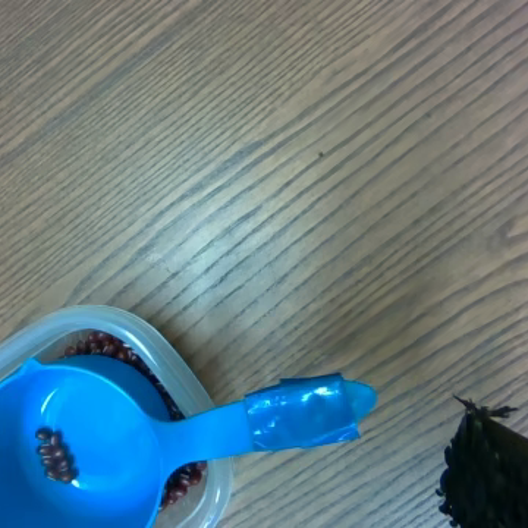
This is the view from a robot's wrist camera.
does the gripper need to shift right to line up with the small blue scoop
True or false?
false

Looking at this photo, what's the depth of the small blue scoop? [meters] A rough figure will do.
approximately 0.23 metres

